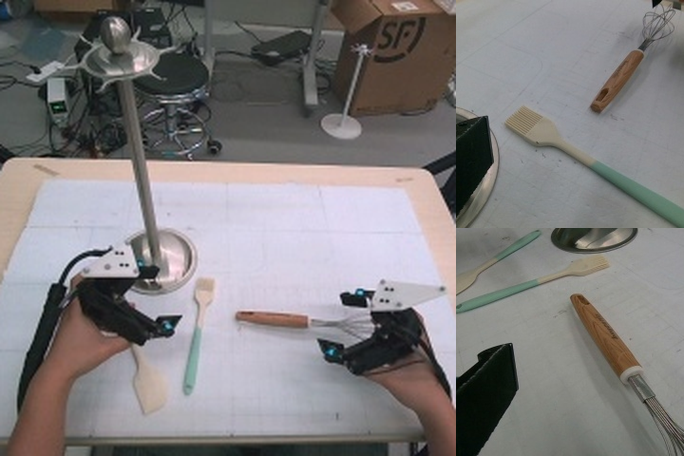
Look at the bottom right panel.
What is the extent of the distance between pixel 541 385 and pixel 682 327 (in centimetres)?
14.5

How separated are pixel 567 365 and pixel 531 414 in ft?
0.167

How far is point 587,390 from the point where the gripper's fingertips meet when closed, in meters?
0.065

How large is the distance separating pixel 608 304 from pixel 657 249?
138 mm

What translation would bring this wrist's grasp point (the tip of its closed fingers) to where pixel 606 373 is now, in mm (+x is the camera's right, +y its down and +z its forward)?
(11, 19, 64)

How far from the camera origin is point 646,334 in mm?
194

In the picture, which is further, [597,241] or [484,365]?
[597,241]

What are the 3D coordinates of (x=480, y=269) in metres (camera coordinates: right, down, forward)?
(-0.130, -0.107, 0.316)

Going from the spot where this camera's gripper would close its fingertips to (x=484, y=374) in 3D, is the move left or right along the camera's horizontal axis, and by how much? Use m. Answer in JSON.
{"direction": "left", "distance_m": 0.045}

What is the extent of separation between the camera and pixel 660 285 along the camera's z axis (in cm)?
23.7

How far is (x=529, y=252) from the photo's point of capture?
1.101 feet

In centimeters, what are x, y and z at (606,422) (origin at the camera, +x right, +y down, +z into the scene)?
(2.7, 5.9, 14.9)

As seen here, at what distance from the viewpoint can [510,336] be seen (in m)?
0.221

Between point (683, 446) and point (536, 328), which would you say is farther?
point (536, 328)

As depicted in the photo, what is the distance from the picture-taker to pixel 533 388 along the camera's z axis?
17.8cm

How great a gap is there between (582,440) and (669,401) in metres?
0.071

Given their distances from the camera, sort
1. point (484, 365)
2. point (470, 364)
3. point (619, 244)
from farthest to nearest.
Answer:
point (619, 244) → point (470, 364) → point (484, 365)

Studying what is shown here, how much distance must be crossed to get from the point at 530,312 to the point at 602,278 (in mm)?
101

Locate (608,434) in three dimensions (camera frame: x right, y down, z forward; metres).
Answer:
(0.027, 0.066, 0.144)

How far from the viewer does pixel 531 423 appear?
15.9 centimetres

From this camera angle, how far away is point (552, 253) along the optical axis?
1.064 feet

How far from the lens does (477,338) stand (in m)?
0.227

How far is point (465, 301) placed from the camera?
0.265 meters

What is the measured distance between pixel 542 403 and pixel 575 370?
3.8 cm

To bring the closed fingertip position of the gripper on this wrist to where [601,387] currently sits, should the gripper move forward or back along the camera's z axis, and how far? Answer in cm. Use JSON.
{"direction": "forward", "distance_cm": 5.6}

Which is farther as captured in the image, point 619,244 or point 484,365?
point 619,244

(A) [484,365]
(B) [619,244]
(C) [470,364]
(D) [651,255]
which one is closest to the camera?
(A) [484,365]
